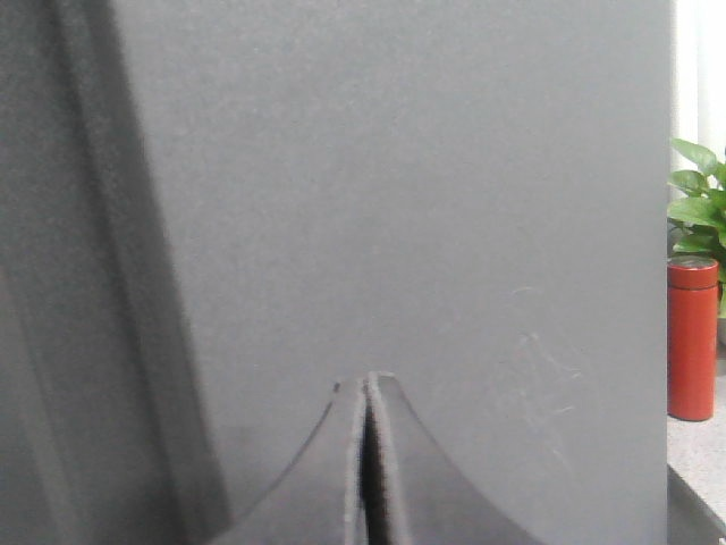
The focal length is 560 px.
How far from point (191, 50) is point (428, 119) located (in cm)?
9.2

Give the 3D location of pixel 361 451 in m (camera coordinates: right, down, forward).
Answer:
(0.000, 0.030, 0.088)

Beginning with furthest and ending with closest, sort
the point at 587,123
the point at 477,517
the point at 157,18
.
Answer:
the point at 587,123, the point at 157,18, the point at 477,517

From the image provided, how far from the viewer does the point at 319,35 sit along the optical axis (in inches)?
6.71

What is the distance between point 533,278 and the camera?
0.27 metres

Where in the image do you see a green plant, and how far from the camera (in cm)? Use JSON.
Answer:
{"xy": [703, 192], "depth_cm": 99.5}

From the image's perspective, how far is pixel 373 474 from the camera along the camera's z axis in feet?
0.30

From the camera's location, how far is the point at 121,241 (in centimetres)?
14.2

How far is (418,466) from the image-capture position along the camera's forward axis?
7.8 centimetres

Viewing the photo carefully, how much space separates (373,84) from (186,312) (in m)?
0.10

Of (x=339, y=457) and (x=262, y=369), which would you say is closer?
(x=339, y=457)

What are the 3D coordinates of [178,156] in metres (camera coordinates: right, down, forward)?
(-0.048, -0.027, 0.148)

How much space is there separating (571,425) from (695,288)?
56.5 centimetres

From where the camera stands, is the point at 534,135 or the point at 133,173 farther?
the point at 534,135

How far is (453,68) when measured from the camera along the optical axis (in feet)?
0.69

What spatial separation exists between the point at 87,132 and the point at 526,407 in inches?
9.25

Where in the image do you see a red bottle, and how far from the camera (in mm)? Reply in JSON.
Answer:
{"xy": [691, 335], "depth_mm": 784}

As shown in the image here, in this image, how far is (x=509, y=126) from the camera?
0.24 meters

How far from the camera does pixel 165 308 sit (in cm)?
15.2
